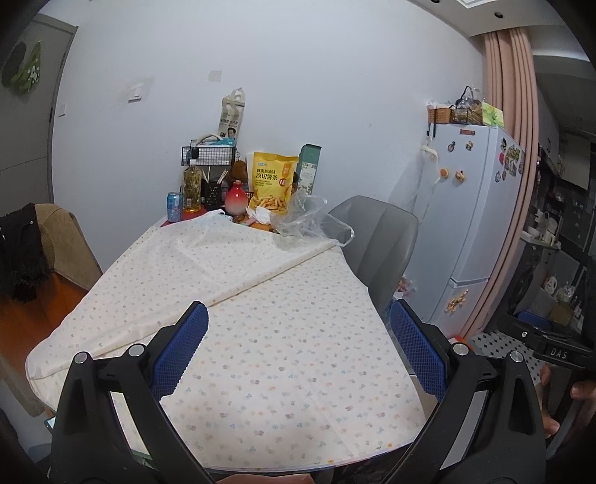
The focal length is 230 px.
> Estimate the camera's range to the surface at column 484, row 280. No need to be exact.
Somewhere near 109 centimetres.
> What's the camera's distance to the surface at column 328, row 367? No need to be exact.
About 34 centimetres.
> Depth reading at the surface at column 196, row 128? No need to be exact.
Estimated at 103 centimetres.
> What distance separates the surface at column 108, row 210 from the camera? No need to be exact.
The camera is 108 centimetres from the surface at column 108, row 210.
